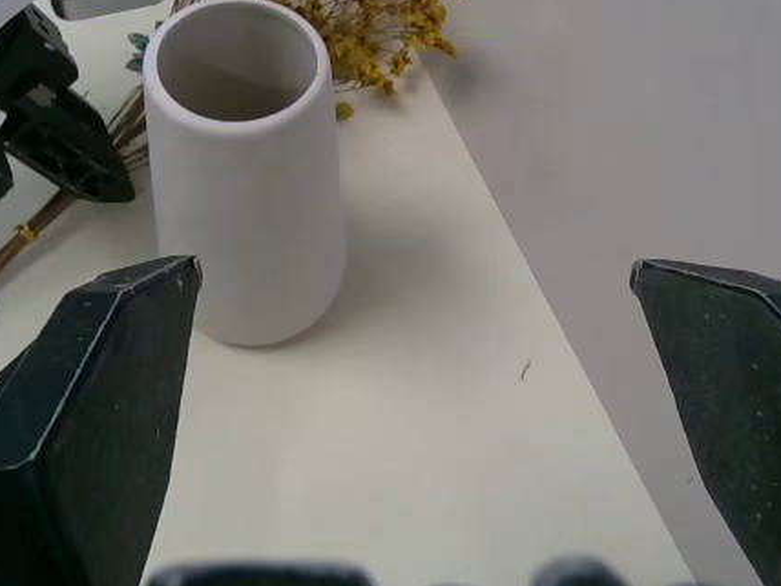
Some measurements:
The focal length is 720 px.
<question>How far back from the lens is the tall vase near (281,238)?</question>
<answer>26.0 centimeters</answer>
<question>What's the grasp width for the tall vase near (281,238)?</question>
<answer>6.5 centimeters</answer>
